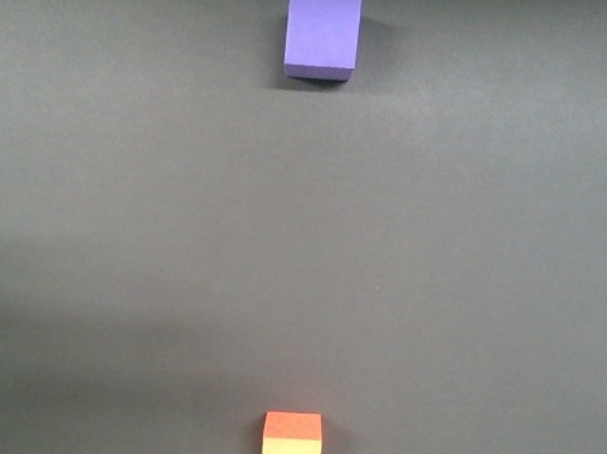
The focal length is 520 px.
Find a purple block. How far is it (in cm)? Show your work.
Location: (321, 38)
Edges: (288, 31), (358, 37)
Size in pixels = sqrt((358 - 288)^2 + (37 - 31)^2) = 70 px
Real size ≈ 6.0 cm
Distance = focal length * real size / size in pixels = 520 * 6.0 / 70 = 44.6 cm
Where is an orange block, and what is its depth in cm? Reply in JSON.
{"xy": [292, 434], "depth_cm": 54.6}
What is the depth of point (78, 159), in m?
0.542
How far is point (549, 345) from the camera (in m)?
0.547
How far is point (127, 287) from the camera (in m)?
0.570
